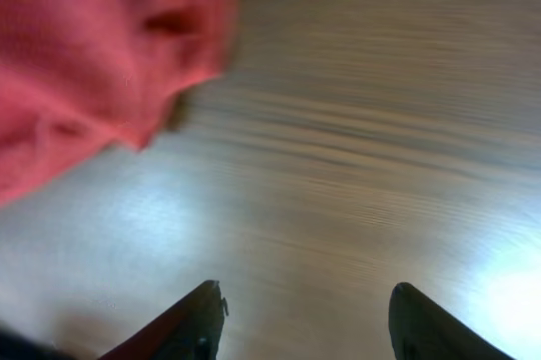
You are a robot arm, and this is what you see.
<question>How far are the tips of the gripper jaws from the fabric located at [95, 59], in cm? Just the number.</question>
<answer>21.1</answer>
